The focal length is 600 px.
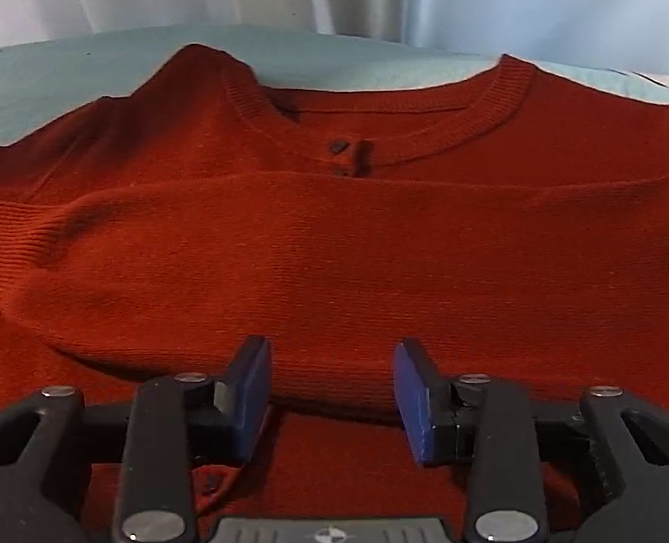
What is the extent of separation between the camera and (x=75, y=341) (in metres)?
0.24

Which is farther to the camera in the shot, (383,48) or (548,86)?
(383,48)

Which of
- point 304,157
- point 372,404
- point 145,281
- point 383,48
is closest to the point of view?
point 372,404

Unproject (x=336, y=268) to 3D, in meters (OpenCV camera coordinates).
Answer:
(0.001, -0.001, 0.247)

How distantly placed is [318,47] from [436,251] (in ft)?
0.85

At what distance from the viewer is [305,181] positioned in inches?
10.83

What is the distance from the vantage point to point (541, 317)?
223mm

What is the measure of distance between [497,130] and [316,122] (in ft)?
0.35

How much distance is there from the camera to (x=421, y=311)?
0.762 feet

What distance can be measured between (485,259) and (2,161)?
1.000ft

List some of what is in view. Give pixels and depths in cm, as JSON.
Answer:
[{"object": "red sweater", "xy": [404, 275], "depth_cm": 24.4}]

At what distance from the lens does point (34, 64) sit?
1.661ft

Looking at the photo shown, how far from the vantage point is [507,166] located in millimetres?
293

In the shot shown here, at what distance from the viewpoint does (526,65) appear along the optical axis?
324 millimetres

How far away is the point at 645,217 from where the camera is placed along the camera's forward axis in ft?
0.78

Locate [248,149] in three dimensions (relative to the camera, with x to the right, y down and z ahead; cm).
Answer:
(-4.7, -6.6, 31.6)

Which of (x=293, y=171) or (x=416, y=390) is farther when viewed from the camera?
(x=293, y=171)

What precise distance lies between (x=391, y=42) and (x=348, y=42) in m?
0.04
